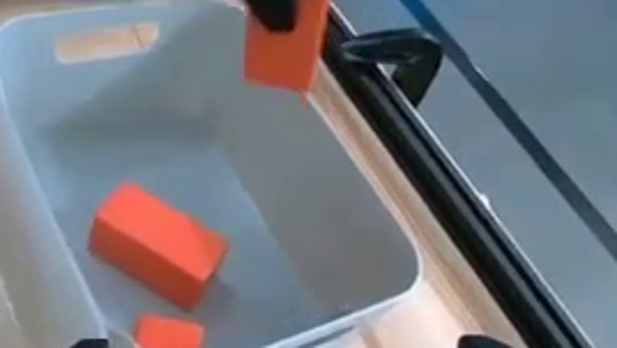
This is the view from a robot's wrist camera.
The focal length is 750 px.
Quick one: depth of pixel x=104, y=238?
Answer: 0.36 metres
distance from camera to pixel x=572, y=141?
Answer: 2.23 metres
Straight-line distance, pixel x=516, y=67 to pixel x=569, y=303?
Answer: 0.87 metres
Which is closer to the camera if you compare pixel x=164, y=330 and pixel x=523, y=268?
Answer: pixel x=164, y=330
Camera distance of pixel x=516, y=67?
Answer: 2.40 metres
what is distance between pixel x=104, y=238 and pixel x=164, y=330
Answer: 0.05 metres
What's the distance between pixel x=514, y=176 and pixel x=523, y=268?
Answer: 1.62 metres
